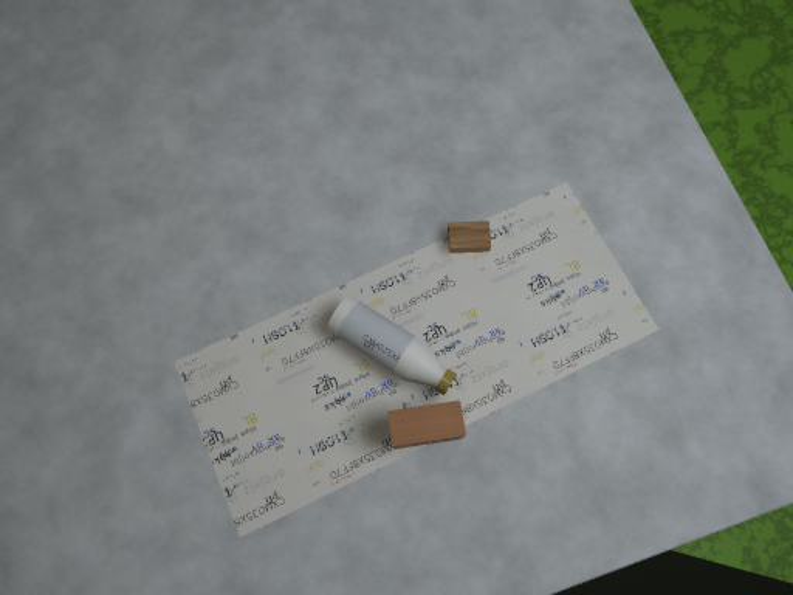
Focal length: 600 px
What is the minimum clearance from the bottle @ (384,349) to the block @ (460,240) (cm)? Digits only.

12.3

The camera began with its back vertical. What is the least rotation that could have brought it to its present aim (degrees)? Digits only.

73

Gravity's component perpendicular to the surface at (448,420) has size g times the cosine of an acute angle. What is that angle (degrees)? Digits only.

0

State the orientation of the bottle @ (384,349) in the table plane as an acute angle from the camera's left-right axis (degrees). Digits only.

33

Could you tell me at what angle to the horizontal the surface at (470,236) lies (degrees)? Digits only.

0

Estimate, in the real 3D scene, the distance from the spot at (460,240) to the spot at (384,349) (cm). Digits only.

17.8

